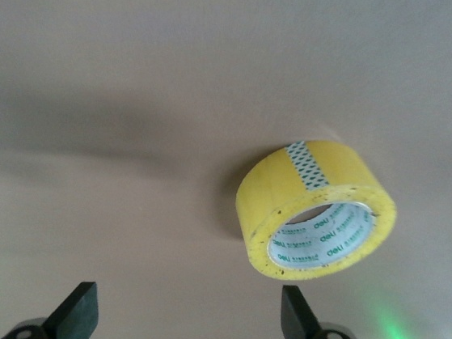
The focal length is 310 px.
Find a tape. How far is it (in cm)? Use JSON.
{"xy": [340, 224], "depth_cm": 26.8}
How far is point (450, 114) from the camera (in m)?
0.228
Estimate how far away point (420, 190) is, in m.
0.281
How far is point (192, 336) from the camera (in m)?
0.429
